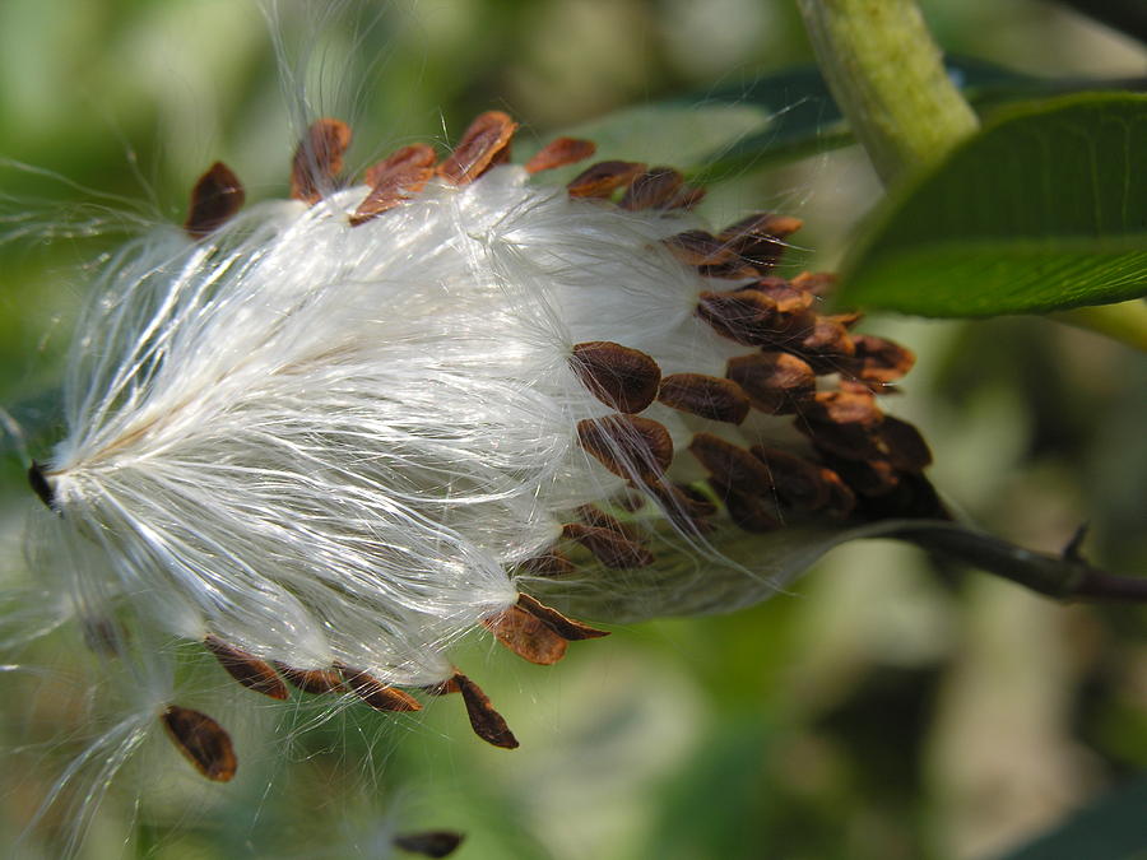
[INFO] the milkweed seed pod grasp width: 0.043 m
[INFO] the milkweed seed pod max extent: 0.063 m
